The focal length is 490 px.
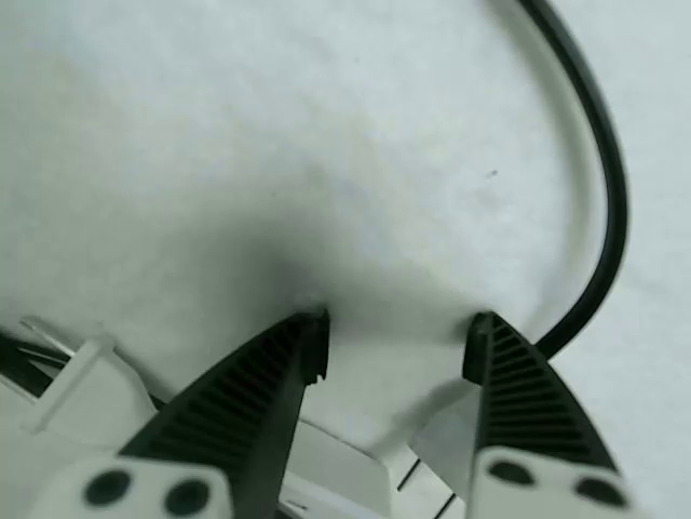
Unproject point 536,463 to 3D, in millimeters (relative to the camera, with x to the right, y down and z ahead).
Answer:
(32, 34, 81)

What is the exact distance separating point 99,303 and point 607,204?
0.396ft

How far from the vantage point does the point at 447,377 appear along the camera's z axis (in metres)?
0.144

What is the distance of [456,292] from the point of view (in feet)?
0.397

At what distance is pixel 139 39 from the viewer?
0.085m

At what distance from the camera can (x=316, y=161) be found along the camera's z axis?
0.097 meters

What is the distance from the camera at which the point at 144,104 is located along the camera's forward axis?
0.091 meters

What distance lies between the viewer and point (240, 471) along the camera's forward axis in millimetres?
80

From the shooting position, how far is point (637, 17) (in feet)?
0.262

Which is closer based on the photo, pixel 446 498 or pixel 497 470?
pixel 497 470

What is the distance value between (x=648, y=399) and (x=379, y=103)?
123 millimetres

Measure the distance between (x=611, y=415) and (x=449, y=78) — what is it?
0.121 metres

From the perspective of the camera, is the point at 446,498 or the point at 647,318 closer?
the point at 647,318

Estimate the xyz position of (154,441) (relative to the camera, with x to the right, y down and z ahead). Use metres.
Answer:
(-0.031, 0.031, 0.082)

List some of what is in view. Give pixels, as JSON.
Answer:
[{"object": "black cord", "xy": [617, 197]}]

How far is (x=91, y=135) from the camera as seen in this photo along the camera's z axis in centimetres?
9.5

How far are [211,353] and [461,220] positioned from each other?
7.8cm

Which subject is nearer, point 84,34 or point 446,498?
point 84,34
